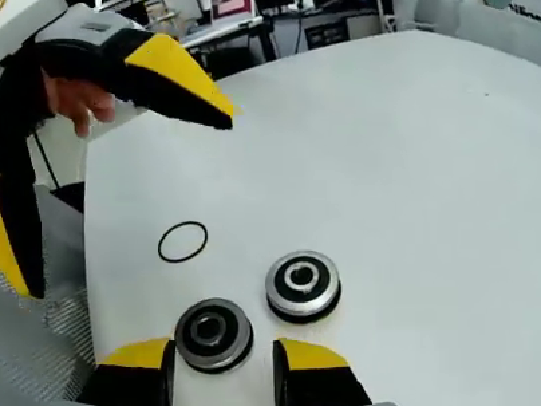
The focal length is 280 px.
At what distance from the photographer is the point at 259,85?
0.51 meters

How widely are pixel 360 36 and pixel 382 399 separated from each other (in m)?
2.50

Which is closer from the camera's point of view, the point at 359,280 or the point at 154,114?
the point at 359,280

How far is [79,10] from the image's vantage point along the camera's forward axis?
9.8 cm

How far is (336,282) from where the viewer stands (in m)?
0.15

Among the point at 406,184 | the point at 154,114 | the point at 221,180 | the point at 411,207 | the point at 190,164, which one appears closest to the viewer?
the point at 411,207

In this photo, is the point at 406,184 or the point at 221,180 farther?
the point at 221,180

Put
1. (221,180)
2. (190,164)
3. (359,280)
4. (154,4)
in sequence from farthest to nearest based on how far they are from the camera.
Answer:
(154,4) > (190,164) > (221,180) > (359,280)

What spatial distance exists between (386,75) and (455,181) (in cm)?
31.3

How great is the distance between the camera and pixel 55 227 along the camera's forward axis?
24.4cm

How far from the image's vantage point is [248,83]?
52.8 centimetres

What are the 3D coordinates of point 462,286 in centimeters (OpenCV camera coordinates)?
(12.5, 5.1, 14.5)

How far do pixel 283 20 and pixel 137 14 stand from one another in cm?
221.0

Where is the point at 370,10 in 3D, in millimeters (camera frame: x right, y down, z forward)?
(934, -1633, 1923)

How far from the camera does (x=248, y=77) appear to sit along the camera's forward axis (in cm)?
57.4

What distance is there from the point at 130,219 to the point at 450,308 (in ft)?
0.92

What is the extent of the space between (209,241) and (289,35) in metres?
2.11

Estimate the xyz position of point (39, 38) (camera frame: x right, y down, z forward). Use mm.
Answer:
(-111, -85, 88)

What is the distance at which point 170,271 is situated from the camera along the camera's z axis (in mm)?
197

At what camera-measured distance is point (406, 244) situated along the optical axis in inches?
7.08

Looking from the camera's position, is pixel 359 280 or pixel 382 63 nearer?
pixel 359 280

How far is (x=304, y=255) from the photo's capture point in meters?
0.17

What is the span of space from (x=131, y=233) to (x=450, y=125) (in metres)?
0.38
